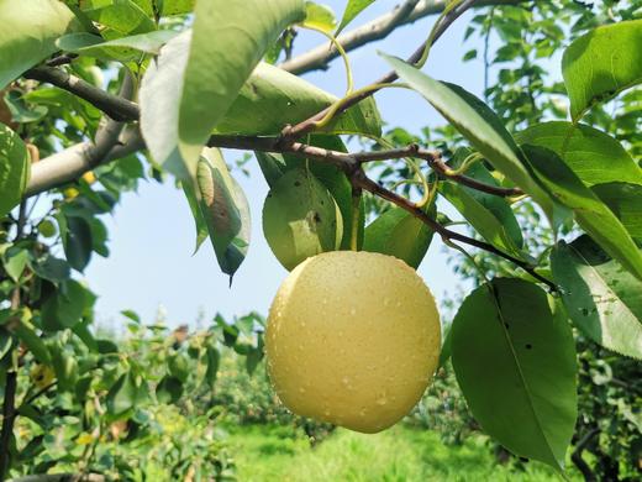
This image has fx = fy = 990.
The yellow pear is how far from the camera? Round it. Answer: 18 inches
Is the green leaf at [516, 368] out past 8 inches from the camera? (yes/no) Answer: yes
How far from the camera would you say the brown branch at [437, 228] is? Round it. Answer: 19 inches
